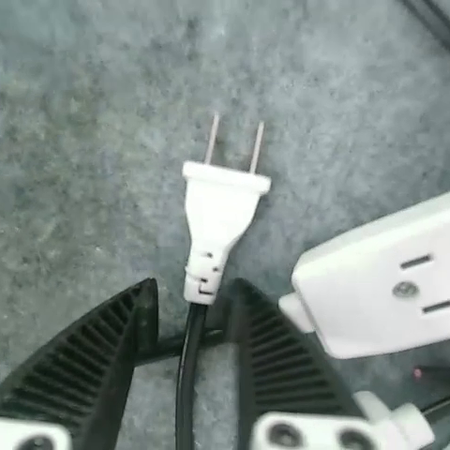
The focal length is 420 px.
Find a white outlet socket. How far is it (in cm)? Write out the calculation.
Position in the image: (397, 277)
Edges: (372, 221), (404, 350)
Size in the image = √((404 − 372)² + (350 − 221)²) = 133 px
Real size ≈ 3.3 cm
Depth = focal length × real size / size in the image = 420 × 3.3 / 133 = 10.4 cm
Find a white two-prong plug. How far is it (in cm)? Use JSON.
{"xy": [218, 202], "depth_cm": 11.5}
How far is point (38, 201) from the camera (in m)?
0.129
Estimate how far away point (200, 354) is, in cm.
13.1
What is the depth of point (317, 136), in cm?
12.3
